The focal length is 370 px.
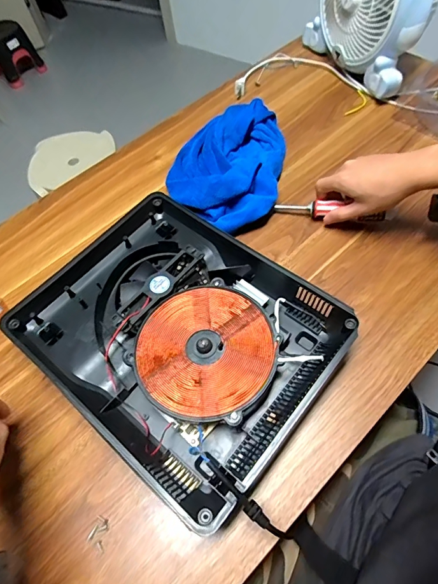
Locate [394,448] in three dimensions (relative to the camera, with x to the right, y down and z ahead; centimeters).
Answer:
(24.0, 21.4, 49.7)

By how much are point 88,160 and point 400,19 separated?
87.7 centimetres

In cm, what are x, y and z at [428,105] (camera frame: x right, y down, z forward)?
(35.5, -31.5, 62.8)

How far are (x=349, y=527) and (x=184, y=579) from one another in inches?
8.18

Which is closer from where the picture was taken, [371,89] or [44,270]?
[44,270]

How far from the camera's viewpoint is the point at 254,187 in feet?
1.802

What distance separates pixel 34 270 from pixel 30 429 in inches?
9.26

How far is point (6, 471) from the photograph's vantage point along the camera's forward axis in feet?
1.368

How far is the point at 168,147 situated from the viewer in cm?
67.8

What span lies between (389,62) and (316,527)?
2.397ft

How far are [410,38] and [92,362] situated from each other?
687mm

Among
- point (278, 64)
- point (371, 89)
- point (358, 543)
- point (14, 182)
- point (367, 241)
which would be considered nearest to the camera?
point (358, 543)

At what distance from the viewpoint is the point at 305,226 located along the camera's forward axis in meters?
0.552

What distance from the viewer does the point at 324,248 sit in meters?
0.529

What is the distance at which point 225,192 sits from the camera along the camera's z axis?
53.0 cm

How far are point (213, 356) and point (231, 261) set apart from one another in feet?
0.449

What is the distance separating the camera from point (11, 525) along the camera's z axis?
0.387 meters

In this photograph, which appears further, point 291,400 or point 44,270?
point 44,270

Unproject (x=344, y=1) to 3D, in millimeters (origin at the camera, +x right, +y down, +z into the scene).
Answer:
(220, -510, 664)

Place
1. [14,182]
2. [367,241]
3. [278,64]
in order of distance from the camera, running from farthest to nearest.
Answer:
[14,182] → [278,64] → [367,241]

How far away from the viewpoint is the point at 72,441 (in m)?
0.428

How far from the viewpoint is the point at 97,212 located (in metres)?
0.616
